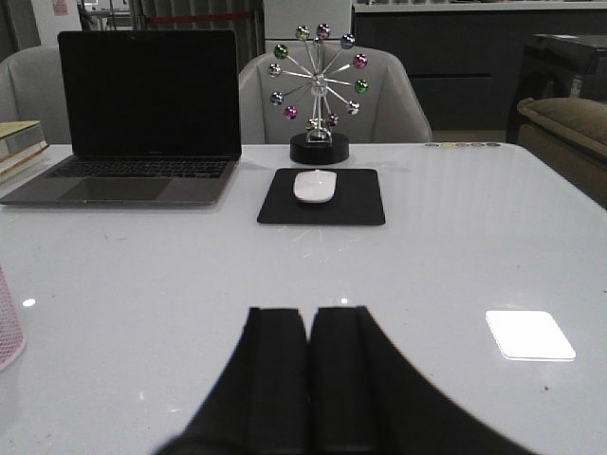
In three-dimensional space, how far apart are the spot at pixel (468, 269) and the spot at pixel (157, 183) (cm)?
45.2 cm.
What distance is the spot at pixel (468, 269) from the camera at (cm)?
48.1 cm.
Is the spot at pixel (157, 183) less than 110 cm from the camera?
Yes.
